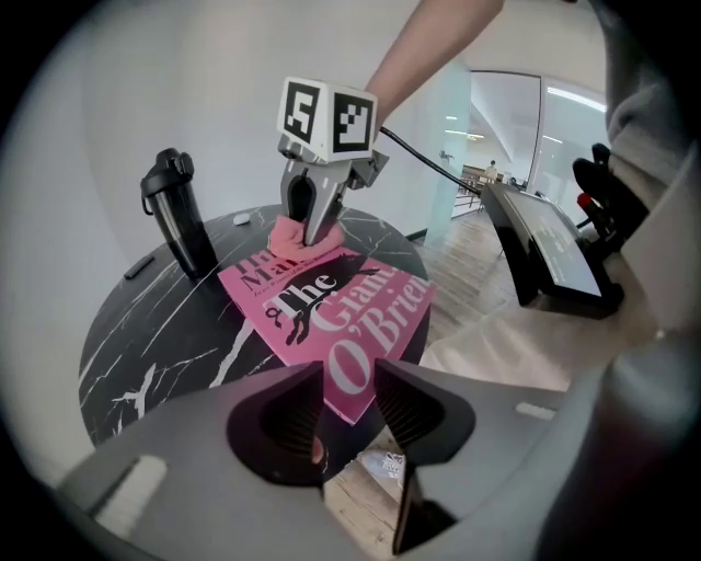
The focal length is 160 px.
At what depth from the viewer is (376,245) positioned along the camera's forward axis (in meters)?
0.314

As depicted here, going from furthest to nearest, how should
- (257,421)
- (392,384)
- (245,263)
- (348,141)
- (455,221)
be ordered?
1. (455,221)
2. (245,263)
3. (348,141)
4. (392,384)
5. (257,421)

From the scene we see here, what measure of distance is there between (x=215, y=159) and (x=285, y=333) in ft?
2.995

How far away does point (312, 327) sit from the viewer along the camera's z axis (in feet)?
0.453

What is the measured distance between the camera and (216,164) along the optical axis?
0.541m

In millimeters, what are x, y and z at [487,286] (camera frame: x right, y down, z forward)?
(1192, 52, 1194)

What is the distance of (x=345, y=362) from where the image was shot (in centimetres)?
11.4

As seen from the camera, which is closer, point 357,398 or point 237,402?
point 237,402

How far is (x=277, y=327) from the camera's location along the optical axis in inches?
5.37

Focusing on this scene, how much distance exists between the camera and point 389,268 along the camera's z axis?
0.205 meters

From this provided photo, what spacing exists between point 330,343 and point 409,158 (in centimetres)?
151.2

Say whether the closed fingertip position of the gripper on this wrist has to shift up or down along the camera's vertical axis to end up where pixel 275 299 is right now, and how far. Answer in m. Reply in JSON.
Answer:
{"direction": "up", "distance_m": 0.033}

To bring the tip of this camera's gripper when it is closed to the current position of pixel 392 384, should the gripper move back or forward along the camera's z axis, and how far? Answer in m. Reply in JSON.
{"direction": "back", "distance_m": 0.030}

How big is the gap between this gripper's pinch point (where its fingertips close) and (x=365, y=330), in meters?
0.029

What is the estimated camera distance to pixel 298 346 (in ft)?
0.404

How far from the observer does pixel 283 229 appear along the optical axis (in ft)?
0.653

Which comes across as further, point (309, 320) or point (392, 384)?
point (309, 320)

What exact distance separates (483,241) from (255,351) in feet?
8.655

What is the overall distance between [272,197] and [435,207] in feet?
5.202

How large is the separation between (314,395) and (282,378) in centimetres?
2.9

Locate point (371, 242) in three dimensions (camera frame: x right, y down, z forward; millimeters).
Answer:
(42, -76, 325)

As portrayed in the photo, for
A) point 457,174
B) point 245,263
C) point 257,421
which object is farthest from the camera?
point 457,174

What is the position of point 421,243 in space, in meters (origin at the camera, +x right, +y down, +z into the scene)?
(0.774, -0.405, 1.712)

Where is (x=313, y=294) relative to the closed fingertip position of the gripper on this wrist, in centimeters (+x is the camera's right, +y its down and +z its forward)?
(-4.7, -3.9, 6.0)

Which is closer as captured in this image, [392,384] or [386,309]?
[392,384]

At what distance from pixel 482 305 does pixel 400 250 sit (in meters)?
1.184

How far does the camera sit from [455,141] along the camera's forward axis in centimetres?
122.2
